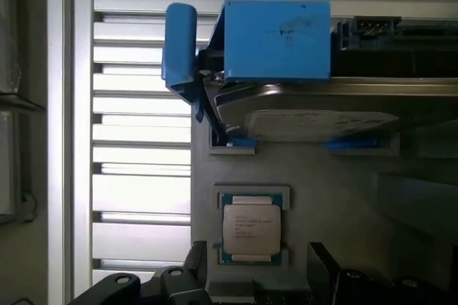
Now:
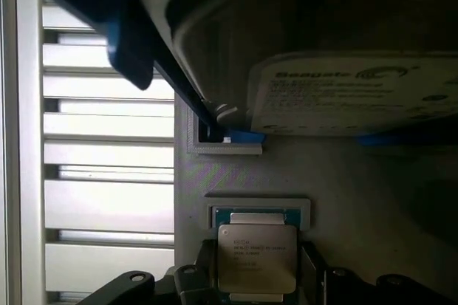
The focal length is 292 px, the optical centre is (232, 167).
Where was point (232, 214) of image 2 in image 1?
[233, 197]
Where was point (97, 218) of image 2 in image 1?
[132, 203]
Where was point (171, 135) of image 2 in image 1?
[188, 141]
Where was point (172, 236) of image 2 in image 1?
[189, 216]
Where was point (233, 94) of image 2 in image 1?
[236, 119]
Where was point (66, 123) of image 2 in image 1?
[109, 132]
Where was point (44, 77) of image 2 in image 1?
[94, 98]
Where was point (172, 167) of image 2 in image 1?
[189, 164]
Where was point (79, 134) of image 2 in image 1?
[119, 140]
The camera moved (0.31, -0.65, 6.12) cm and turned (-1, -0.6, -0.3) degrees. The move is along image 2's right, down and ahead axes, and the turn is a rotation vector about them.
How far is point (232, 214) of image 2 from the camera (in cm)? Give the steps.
Same point in image 1: (233, 197)
Lens distortion: small
With the camera's turn undone = (233, 197) rotated by (1, 0.6, 0.3) degrees = (236, 192)
Disparity in y = 192 - 214 = -22 px
Pixels from centre = 192 - 167 = 25 px
Depth = (focal length * move down - pixels from centre * move ahead) / disparity = (292 * (-0.65) - 25 * 6.12) / (-22) = (-189.8 - 153) / (-22) = -342.8 / (-22) = 15.6 cm
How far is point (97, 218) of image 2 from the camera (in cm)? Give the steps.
Same point in image 1: (132, 203)
Lens distortion: small
With the camera's turn undone = (132, 203) rotated by (1, 0.6, 0.3) degrees = (135, 197)
Disparity in x = 135 - 97 = 38 px
Pixels from centre = 135 - 232 = -97 px
Depth = (focal length * move right - pixels from centre * move ahead) / disparity = (292 * 0.31 - (-97) * 6.12) / 38 = (90.52 - (-593.64)) / 38 = 684.16 / 38 = 18.0 cm
